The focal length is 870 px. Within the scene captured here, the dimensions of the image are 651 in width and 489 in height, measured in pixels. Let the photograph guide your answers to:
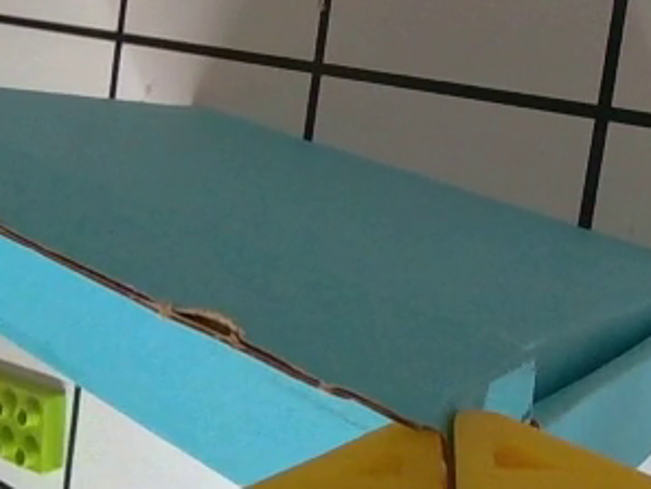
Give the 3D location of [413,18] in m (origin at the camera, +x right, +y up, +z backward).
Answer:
(0.027, 0.070, -0.260)

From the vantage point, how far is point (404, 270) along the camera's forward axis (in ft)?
0.487

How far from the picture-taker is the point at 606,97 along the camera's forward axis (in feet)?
0.740

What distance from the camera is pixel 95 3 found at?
0.350 meters

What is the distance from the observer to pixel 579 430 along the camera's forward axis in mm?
127

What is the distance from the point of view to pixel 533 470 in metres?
0.077

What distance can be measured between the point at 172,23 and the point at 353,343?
241 millimetres

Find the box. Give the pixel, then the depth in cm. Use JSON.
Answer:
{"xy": [235, 224], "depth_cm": 15.5}

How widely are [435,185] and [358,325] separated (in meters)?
0.144

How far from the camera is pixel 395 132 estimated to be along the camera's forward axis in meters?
0.268

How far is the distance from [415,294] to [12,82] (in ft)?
0.992

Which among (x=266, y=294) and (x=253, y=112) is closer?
(x=266, y=294)

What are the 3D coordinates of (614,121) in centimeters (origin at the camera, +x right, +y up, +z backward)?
(7.8, 3.3, -22.4)

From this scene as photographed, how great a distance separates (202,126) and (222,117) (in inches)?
1.35

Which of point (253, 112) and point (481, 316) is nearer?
point (481, 316)

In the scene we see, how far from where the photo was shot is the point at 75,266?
0.427 ft

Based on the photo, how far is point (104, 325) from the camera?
0.148 metres

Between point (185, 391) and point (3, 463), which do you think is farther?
point (3, 463)
